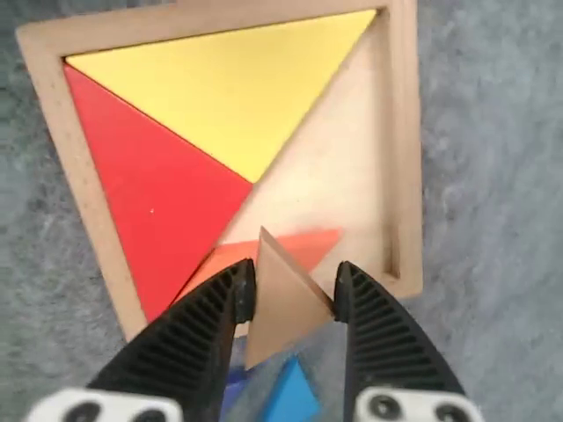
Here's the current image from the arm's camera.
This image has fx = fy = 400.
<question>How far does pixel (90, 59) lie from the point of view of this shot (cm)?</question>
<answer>12.4</answer>
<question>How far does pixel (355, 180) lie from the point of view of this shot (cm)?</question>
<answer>16.2</answer>
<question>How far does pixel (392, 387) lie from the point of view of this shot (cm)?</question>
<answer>8.0</answer>
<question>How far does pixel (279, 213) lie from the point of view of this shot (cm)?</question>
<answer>16.1</answer>
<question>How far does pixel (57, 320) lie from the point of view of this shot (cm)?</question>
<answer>16.0</answer>
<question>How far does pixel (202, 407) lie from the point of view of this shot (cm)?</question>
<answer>7.8</answer>
